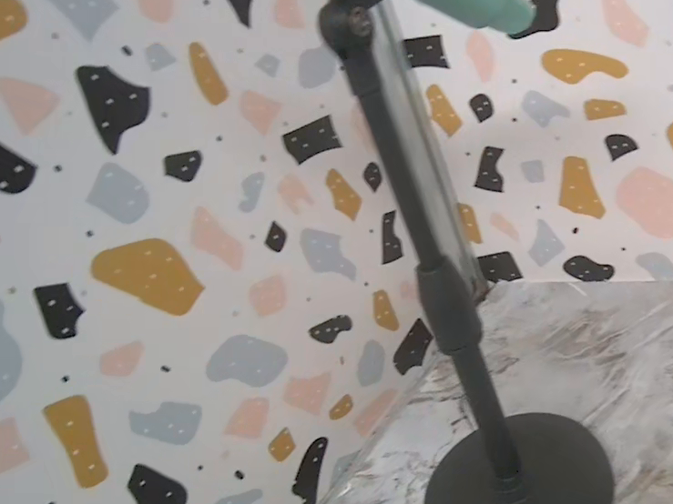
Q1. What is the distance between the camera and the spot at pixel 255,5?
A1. around 491 mm

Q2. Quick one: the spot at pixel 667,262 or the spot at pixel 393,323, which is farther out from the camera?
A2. the spot at pixel 393,323

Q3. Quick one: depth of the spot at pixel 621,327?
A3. around 432 mm

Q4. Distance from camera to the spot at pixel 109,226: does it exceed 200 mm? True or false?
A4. true

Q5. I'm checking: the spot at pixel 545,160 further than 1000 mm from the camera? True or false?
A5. false

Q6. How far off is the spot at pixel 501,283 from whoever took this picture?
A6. around 568 mm

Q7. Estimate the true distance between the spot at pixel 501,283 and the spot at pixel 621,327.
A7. around 152 mm

